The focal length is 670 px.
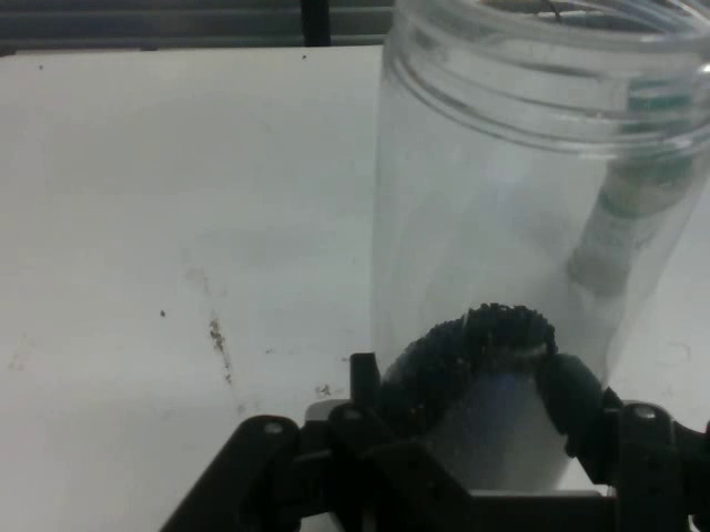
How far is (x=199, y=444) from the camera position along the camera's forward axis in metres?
0.277

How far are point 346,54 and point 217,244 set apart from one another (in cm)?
21.0

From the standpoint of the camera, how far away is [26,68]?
0.492m

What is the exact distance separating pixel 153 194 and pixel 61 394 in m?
0.136

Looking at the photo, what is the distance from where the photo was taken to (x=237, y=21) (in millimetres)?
685

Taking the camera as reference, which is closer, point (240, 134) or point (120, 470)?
point (120, 470)

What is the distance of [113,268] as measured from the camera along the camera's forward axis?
0.349 metres

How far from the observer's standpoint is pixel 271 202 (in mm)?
382

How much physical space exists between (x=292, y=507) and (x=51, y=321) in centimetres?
23.4

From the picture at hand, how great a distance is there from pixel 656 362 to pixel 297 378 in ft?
0.522

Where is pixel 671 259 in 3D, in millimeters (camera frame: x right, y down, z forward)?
(161, -3, 344)

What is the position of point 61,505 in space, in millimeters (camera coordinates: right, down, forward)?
(-113, 92, 260)

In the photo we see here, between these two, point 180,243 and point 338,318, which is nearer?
point 338,318

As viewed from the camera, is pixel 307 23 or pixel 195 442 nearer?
pixel 195 442

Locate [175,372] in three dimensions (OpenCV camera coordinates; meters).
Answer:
(-0.080, 0.048, 0.302)

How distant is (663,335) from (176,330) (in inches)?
8.91

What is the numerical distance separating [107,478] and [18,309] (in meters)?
0.110

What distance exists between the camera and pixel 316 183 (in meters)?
0.393

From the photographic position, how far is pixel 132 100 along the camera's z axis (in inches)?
18.04

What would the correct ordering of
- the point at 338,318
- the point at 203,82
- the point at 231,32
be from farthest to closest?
the point at 231,32, the point at 203,82, the point at 338,318

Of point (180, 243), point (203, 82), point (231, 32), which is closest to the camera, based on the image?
point (180, 243)

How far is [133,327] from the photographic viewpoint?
12.64 inches

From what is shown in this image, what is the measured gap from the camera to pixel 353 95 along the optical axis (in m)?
0.457
